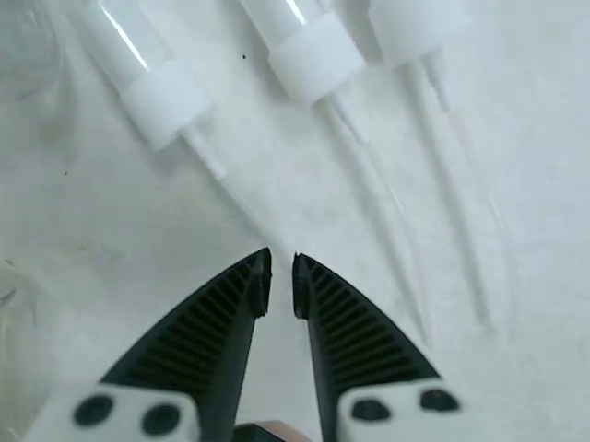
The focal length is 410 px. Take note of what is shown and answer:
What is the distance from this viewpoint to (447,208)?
14.8 centimetres

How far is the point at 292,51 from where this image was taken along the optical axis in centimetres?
12.5

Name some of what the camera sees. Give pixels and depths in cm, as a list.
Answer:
- white table (112, 231): 15.1 cm

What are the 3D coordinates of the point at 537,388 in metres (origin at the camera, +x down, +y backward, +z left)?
(0.070, -0.174, -0.098)

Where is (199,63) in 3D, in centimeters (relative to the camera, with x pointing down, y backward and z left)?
(-5.0, -13.2, 3.3)

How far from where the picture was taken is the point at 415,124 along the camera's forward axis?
0.14 meters

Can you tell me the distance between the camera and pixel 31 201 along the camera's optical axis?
147 millimetres

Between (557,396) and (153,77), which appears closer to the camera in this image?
(153,77)

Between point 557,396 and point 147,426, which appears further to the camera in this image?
point 557,396

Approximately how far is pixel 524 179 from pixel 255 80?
97 millimetres

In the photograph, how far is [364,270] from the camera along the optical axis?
15.6cm

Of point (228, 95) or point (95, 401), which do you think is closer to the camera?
point (95, 401)

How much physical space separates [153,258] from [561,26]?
0.16 metres

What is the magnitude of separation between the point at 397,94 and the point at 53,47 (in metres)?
0.11

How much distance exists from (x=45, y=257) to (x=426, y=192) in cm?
14.1

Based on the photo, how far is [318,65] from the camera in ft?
0.41

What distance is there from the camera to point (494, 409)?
17.8cm

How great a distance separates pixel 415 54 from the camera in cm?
12.4
